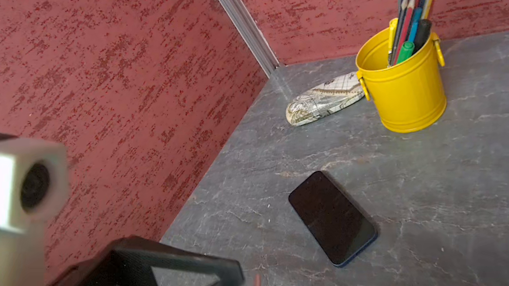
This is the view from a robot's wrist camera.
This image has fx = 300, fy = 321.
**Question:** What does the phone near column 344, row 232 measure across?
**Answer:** About 6.9cm across.

